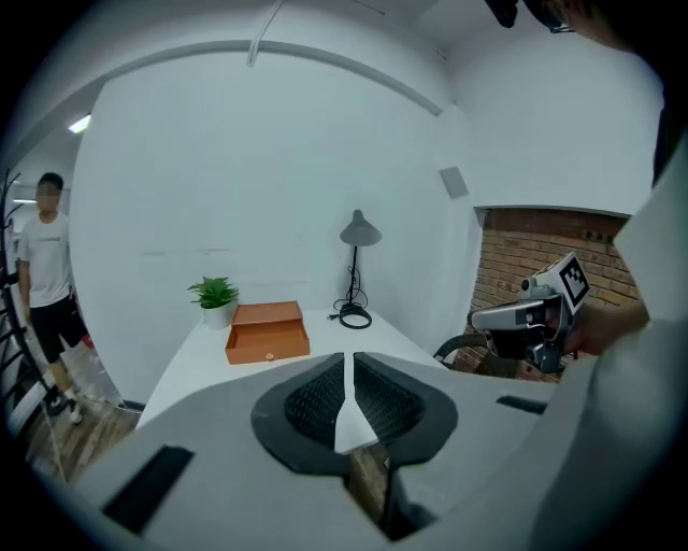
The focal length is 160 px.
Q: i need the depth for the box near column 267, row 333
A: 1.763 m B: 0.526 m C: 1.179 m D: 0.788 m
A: B
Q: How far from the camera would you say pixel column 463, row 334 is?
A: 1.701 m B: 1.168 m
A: B
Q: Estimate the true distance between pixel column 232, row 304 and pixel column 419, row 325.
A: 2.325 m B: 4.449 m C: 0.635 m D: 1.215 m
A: D
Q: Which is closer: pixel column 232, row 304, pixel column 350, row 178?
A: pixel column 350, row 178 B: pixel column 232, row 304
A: B
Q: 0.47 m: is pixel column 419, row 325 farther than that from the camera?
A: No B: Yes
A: B
